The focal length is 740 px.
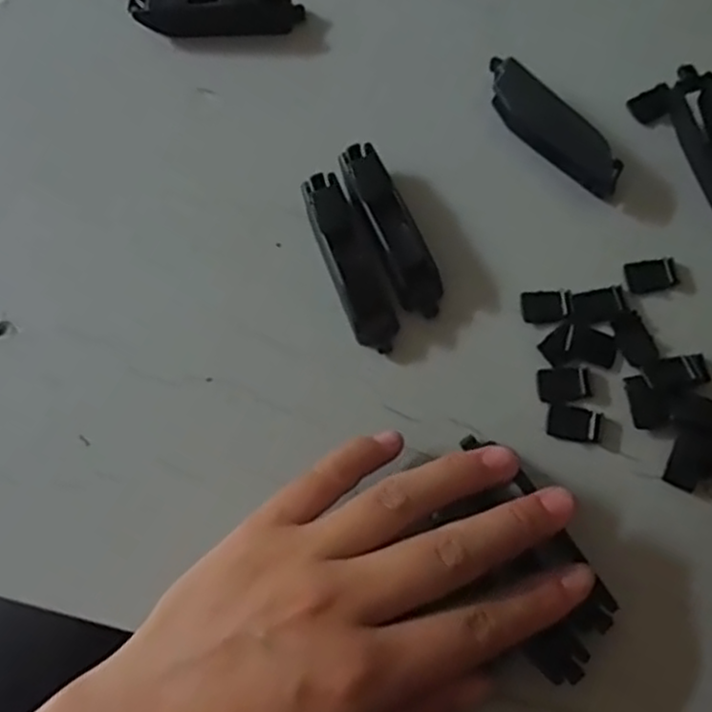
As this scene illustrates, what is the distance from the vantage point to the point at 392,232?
0.287m

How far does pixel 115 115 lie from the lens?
1.051 ft

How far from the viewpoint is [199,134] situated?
32.2 cm

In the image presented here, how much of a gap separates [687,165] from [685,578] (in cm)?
16.3

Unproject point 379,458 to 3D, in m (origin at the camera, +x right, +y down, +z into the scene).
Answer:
(0.009, 0.036, 0.266)

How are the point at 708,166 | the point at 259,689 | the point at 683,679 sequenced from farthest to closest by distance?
the point at 708,166 → the point at 683,679 → the point at 259,689

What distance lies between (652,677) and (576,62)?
0.247 metres

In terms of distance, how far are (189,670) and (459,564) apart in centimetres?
8.8

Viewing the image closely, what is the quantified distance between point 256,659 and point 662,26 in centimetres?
30.4

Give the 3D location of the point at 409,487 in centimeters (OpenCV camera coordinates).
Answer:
(1.7, 4.2, 24.2)

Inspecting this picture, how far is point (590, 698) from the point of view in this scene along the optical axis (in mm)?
259

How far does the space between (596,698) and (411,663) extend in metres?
0.081

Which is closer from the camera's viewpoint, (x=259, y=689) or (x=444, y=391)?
(x=259, y=689)

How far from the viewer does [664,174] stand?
29.9cm

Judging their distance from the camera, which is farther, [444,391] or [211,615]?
[444,391]

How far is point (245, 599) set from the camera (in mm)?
241

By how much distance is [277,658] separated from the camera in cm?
22.7

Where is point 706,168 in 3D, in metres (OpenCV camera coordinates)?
(0.145, -0.077, 0.294)

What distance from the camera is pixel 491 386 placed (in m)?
0.285

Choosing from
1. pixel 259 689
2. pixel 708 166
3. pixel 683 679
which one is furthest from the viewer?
pixel 708 166

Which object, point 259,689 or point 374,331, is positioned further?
point 374,331

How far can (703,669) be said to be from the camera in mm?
258

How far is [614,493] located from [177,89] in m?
0.247
